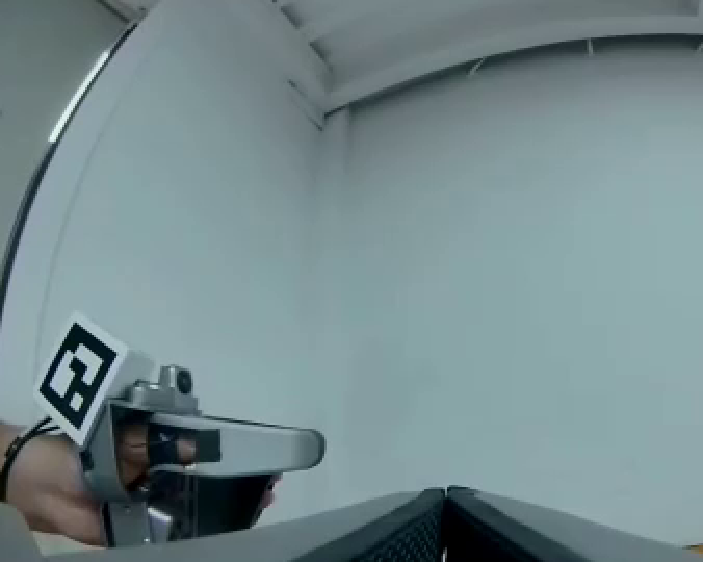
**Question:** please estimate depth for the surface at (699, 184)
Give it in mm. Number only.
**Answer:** 631

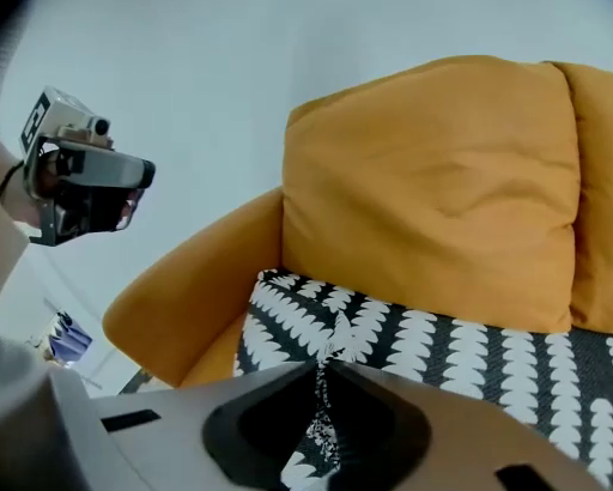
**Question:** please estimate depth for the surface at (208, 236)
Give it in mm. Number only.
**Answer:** 306

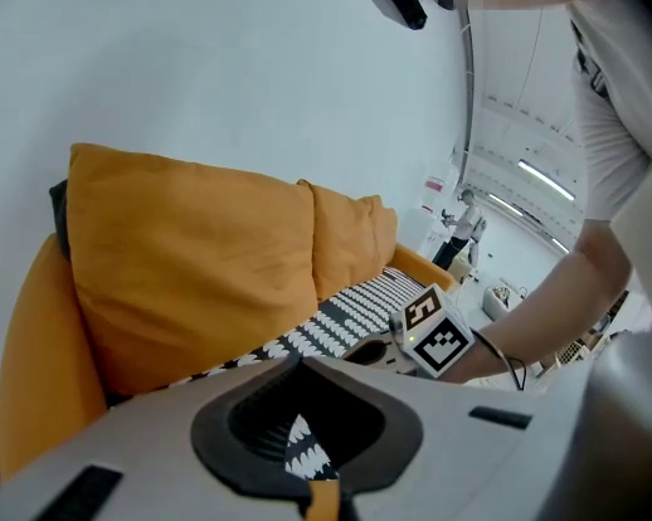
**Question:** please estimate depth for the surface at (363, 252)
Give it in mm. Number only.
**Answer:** 797

